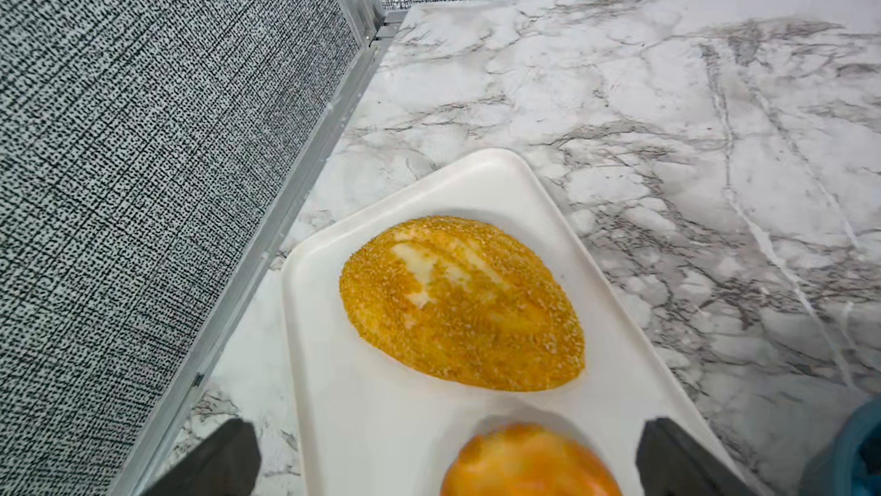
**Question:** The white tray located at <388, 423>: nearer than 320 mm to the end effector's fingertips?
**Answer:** yes

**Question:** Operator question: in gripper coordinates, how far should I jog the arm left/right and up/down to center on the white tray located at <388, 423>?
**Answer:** left by 33 mm; down by 143 mm

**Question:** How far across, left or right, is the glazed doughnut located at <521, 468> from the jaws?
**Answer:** right by 41 mm

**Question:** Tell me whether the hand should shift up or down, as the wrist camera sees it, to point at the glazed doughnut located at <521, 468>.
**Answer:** down

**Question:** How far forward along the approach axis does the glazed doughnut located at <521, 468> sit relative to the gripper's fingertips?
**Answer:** 66 mm

